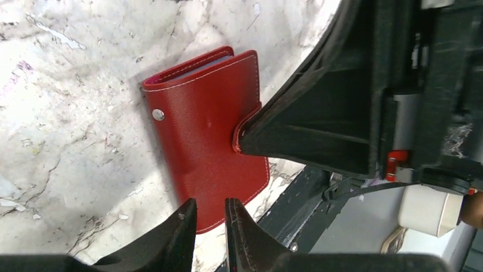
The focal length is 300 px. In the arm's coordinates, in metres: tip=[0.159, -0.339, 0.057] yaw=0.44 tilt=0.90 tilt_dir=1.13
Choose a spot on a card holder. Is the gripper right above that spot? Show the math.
Card holder: pixel (203, 101)
Where the gripper would land: (158, 178)
Gap right in the picture ≈ 0.020 m
Gap up in the picture ≈ 0.046 m
Picture right, in the arm's axes = (cos(yaw), sin(yaw)) = (cos(0.44), sin(0.44)) = (0.905, 0.426)
Picture up, in the arm's axes = (-sin(yaw), cos(yaw)) = (-0.426, 0.905)
Move = gap right × picture right + gap up × picture up = 0.020 × (0.905, 0.426) + 0.046 × (-0.426, 0.905) = (-0.001, 0.050) m
New position = tip + move = (0.159, -0.339) + (-0.001, 0.050) = (0.158, -0.289) m
Length of the move = √((-0.001)² + 0.050²) = 0.050 m
Lined up (within 0.02 m)? 0.050 ≥ 0.02, so no
